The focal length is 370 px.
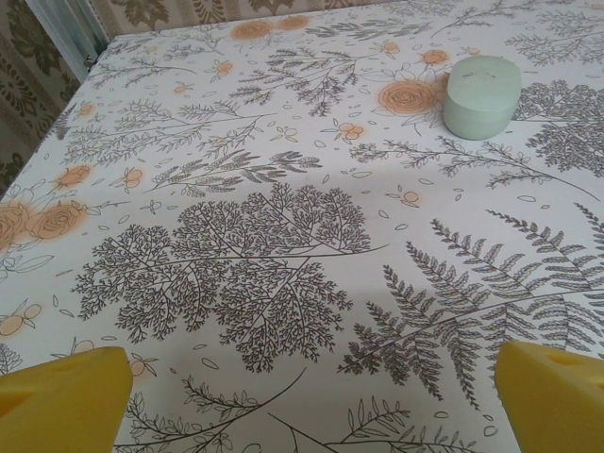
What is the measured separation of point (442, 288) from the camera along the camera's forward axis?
0.167 meters

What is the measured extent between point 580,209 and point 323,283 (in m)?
0.135

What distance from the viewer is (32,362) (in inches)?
6.69

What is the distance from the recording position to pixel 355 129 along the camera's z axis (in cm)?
24.2

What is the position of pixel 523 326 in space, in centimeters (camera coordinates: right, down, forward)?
(9.1, 4.1, 15.2)

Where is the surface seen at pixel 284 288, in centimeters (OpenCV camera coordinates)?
(-1.0, 2.9, 17.7)

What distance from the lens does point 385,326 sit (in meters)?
0.160

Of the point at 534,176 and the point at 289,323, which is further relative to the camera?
the point at 534,176

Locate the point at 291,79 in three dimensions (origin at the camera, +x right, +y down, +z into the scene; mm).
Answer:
(-11, -116, 289)

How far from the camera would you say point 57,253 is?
0.209 meters

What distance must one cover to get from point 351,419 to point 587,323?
4.12 inches

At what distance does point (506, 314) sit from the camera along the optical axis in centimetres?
15.6

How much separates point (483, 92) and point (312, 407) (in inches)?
7.49

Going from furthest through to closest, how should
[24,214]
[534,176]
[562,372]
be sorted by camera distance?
[24,214]
[534,176]
[562,372]

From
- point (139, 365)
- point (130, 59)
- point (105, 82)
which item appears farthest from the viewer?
point (130, 59)

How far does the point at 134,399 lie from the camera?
154 millimetres

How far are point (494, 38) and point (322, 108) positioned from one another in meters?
0.156

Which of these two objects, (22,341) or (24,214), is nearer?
(22,341)

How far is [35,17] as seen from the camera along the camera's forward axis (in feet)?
1.214

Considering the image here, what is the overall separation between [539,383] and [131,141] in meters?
0.275

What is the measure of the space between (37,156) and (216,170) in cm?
14.8

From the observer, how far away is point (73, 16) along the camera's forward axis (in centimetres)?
38.0

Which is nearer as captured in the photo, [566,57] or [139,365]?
[139,365]
